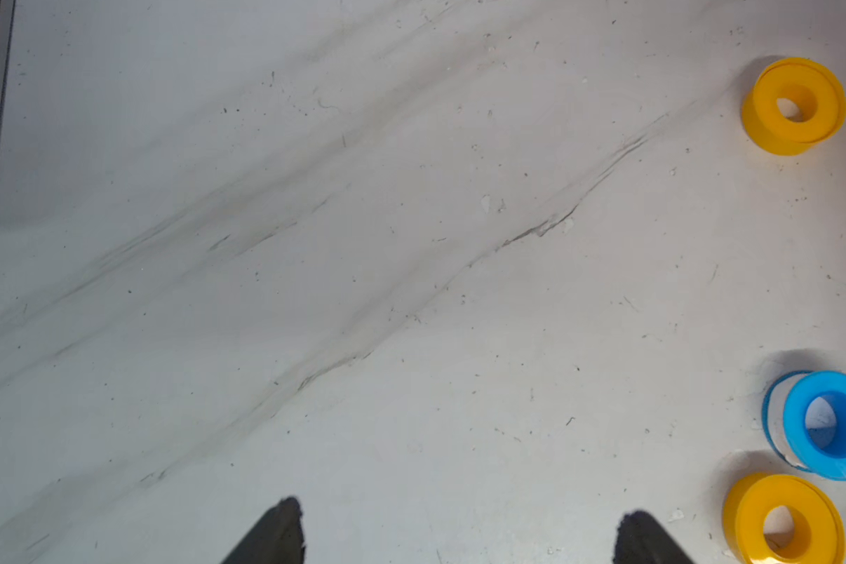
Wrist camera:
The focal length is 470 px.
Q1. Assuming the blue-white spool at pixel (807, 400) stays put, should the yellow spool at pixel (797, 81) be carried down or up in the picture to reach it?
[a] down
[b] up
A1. a

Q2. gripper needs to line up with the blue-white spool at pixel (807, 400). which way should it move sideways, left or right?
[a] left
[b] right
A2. b

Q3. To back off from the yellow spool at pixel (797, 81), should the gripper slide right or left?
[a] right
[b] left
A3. b

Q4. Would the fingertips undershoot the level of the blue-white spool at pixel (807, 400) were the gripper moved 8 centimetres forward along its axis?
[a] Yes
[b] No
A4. a

